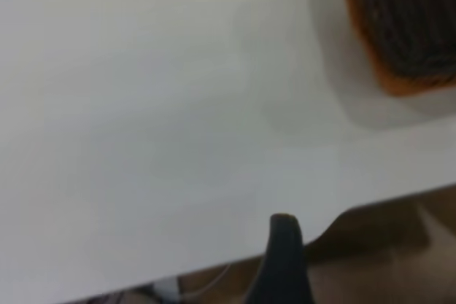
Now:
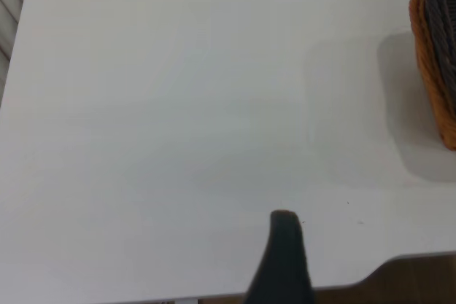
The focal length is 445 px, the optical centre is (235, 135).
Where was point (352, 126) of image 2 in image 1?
[292, 85]
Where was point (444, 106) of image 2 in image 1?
[376, 57]
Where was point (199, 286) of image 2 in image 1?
[164, 271]
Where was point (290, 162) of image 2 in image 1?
[237, 132]
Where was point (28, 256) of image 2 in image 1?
out of view
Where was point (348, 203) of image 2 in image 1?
[297, 164]
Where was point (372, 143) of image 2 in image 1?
[313, 100]
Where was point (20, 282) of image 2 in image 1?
out of view
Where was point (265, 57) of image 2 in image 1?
[195, 24]
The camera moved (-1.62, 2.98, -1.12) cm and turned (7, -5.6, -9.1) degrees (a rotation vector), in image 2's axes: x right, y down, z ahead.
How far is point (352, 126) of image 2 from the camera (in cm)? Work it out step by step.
Same point in image 1: (292, 85)
Lens distortion: small
Without the rotation = (292, 85) rotated by (-7, 5.6, 9.1) degrees = (339, 152)
Shift in y = 152 − 126 = 26 px
Pixels from centre = 152 − 135 = 17 px
Depth = (focal length × move down − pixels from centre × move ahead) ÷ shift = (445 × 2.98 − 17 × (-1.12)) ÷ 26 = (1326.1 − (-19.04)) ÷ 26 = 1345.14 ÷ 26 = 51.7 cm
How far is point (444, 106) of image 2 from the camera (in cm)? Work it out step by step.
Same point in image 1: (376, 57)
Lens distortion: small
Without the rotation = (376, 57) rotated by (-7, 5.6, 9.1) degrees = (430, 137)
Shift in y = 137 − 106 = 31 px
Pixels from centre = 137 − 135 = 2 px
Depth = (focal length × move down − pixels from centre × move ahead) ÷ shift = (445 × 2.98 − 2 × (-1.12)) ÷ 31 = (1326.1 − (-2.24)) ÷ 31 = 1328.34 ÷ 31 = 42.8 cm
